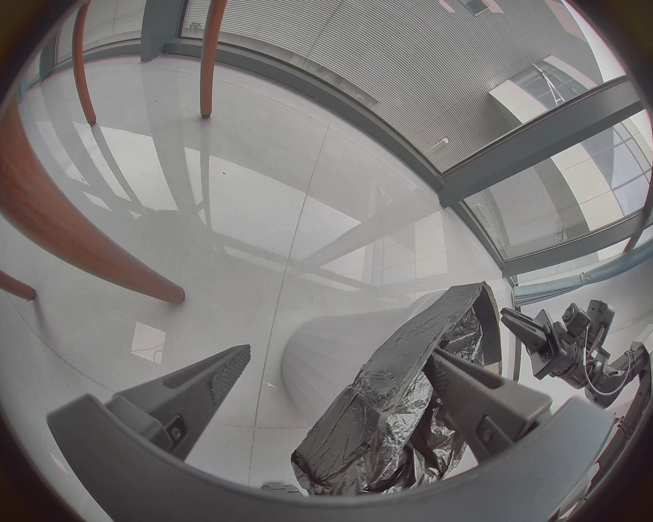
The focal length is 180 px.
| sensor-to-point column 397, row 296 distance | 19 inches |
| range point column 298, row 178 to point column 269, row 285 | 10 inches |
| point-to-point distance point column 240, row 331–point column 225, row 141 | 15 inches |
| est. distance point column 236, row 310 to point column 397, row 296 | 16 inches |
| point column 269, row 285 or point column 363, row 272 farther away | point column 363, row 272 |
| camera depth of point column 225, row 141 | 12 inches |
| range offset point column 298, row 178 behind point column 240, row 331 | 5 inches |
